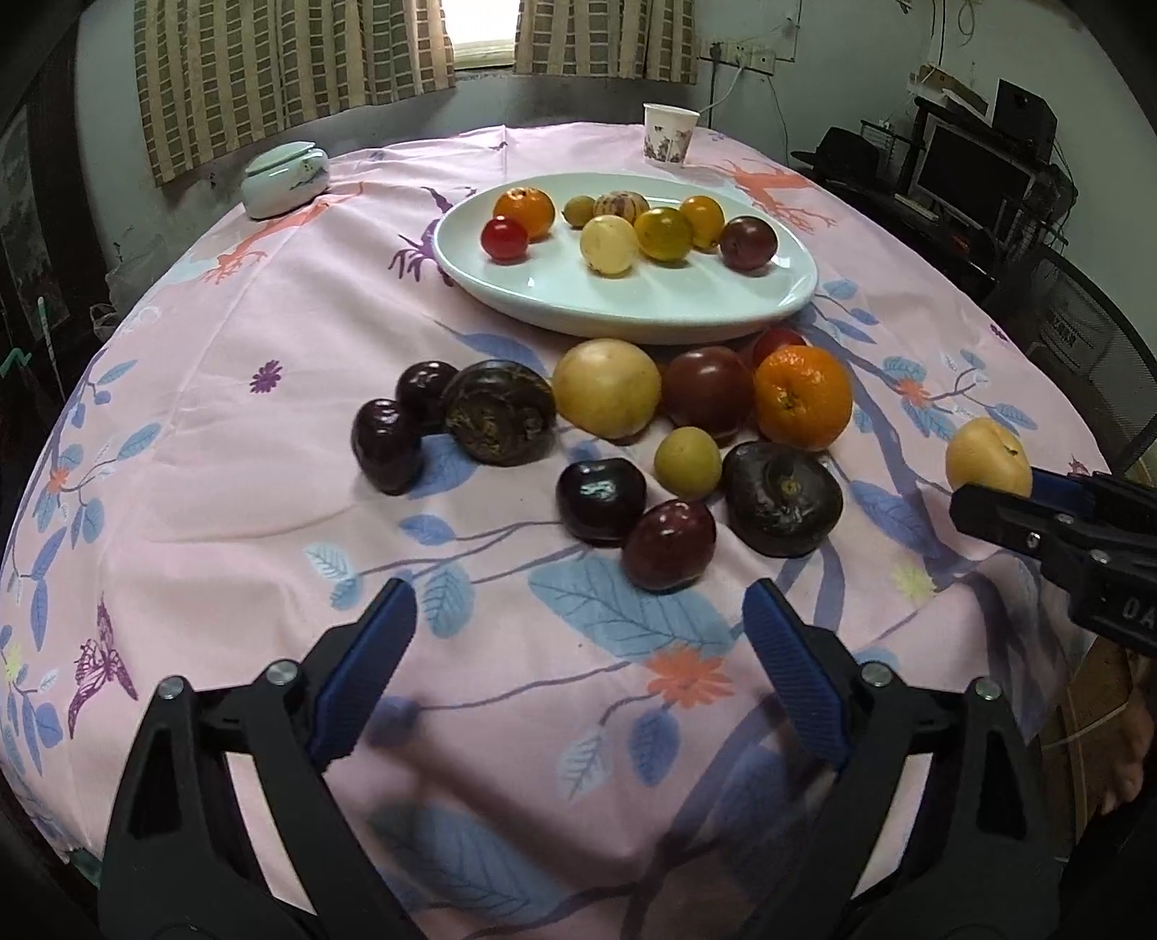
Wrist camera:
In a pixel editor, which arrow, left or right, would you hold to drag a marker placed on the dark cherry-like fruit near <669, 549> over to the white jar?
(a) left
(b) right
(a) left

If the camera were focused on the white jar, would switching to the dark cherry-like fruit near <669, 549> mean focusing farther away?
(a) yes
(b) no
(b) no

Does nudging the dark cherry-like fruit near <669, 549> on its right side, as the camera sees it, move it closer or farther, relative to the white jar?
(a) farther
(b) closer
(b) closer

